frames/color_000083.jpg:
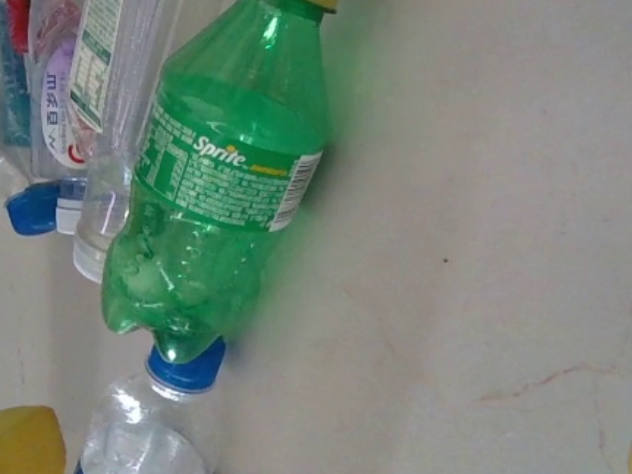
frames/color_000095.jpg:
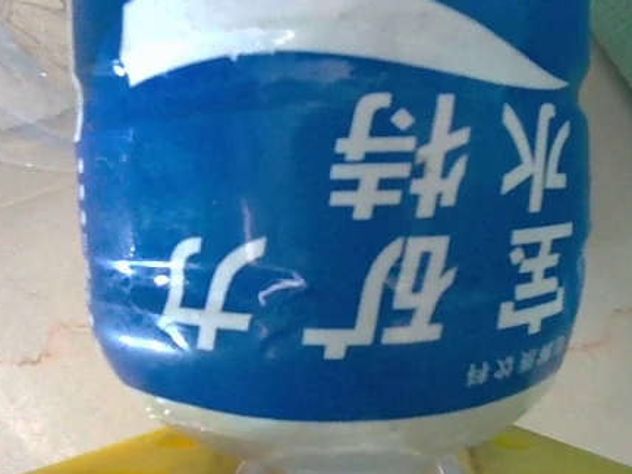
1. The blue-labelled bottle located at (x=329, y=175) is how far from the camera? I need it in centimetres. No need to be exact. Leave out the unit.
5
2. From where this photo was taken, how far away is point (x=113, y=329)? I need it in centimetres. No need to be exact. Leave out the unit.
6
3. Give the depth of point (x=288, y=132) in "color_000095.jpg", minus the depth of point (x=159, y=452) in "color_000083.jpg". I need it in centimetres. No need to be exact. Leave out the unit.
-20
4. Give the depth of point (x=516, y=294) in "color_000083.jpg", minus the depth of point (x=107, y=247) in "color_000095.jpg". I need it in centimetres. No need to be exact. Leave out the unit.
11
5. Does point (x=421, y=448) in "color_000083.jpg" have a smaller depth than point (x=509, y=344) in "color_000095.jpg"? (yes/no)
no
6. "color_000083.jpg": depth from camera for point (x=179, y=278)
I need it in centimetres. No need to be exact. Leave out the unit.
20
